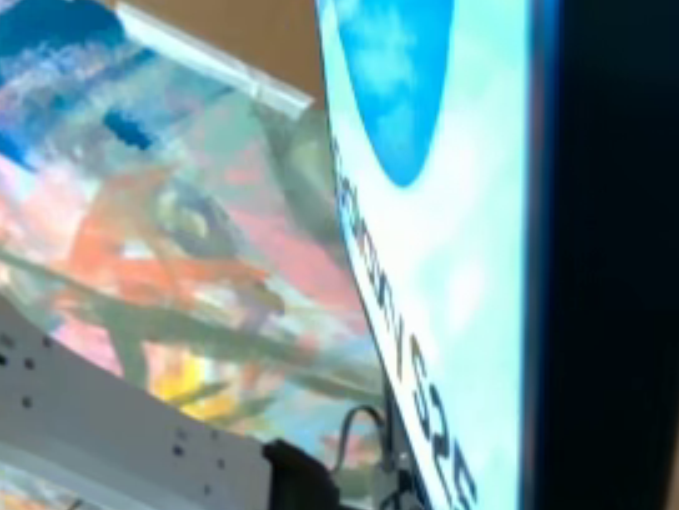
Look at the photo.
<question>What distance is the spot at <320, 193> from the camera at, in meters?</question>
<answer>Its depth is about 1.061 m.</answer>
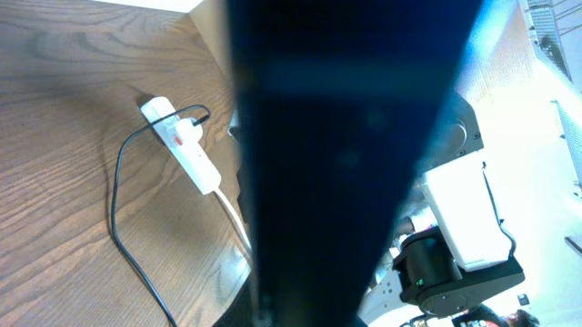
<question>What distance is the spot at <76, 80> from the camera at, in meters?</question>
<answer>Its depth is about 0.438 m.</answer>
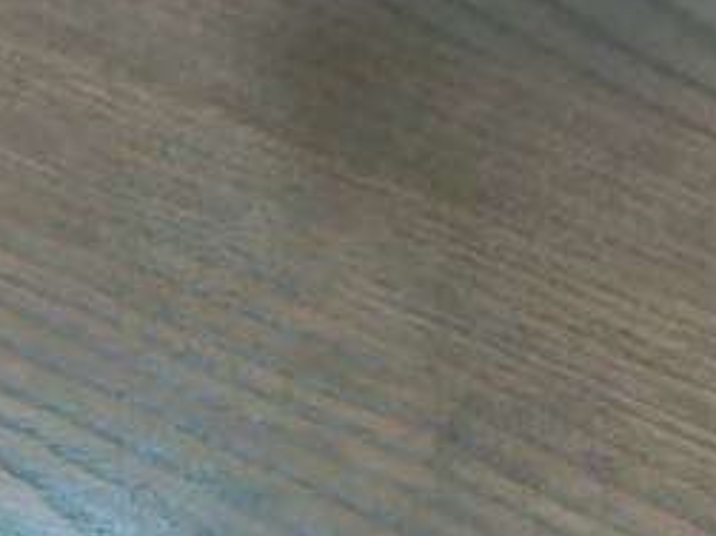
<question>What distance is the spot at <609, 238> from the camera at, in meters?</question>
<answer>Its depth is about 0.306 m.</answer>
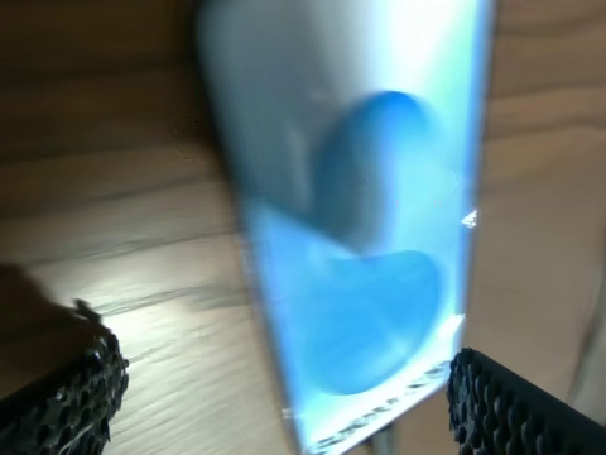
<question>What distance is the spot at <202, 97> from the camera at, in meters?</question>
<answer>Its depth is about 0.081 m.</answer>
